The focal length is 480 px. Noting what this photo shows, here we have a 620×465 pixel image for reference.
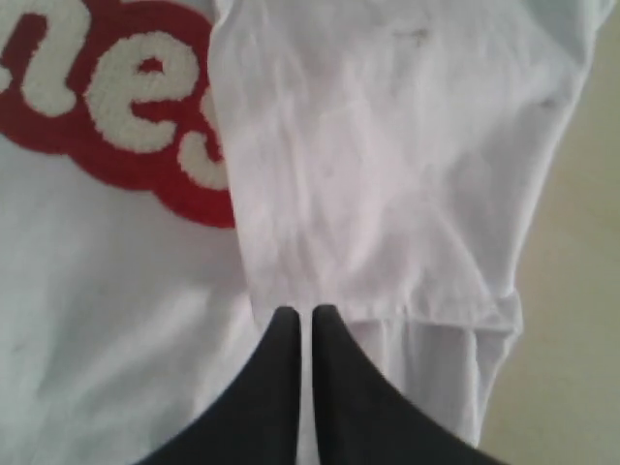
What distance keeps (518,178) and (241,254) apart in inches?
4.49

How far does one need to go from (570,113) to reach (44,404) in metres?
0.230

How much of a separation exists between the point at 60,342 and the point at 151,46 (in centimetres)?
10.9

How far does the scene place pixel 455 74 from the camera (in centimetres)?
18.3

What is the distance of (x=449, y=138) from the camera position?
0.184 meters

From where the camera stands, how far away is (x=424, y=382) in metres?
0.190

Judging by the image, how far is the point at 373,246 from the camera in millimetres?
176

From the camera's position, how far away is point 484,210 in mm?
189

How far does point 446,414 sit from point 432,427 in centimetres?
13.5

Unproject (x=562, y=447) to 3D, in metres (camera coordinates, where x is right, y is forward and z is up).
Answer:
(0.104, 0.197, -0.096)

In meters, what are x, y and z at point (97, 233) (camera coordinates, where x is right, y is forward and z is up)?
(-0.074, 0.169, -0.007)

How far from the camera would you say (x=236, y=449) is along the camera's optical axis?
6.2cm

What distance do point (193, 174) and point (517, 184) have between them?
0.127 metres

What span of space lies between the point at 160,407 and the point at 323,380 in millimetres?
110

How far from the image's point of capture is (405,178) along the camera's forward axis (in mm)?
180

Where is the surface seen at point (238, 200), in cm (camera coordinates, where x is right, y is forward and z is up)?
(-2.4, 16.5, 0.4)

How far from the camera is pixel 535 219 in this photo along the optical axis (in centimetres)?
19.8

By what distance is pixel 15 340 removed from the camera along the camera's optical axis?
165 millimetres
